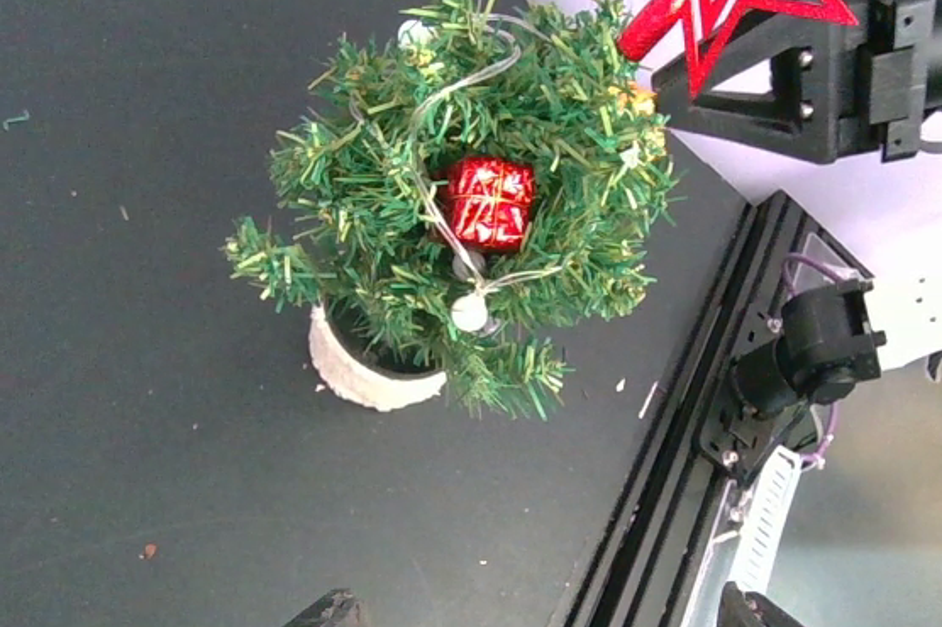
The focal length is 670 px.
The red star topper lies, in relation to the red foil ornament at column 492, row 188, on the right side of it in the image.
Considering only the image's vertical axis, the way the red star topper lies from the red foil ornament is up.
